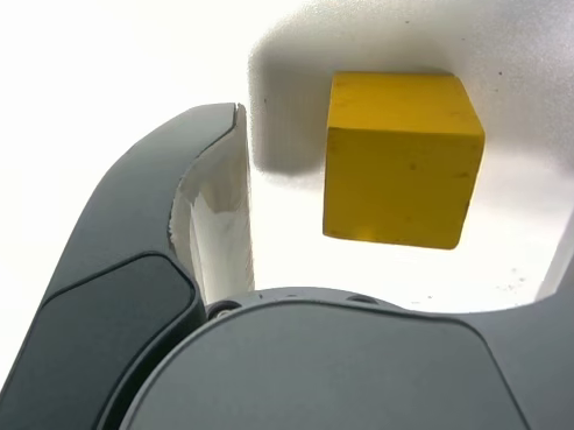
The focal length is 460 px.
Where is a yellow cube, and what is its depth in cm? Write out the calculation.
Location: (399, 159)
Edges: (326, 151), (480, 165)
Apparent span = √((480 - 326)² + (165 - 151)²) = 155 px
Real span ≈ 3.6 cm
Depth = focal length · real span / apparent span = 460 · 3.6 / 155 = 10.7 cm
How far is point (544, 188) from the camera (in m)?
0.155
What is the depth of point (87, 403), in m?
0.057
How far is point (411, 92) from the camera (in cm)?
12.7
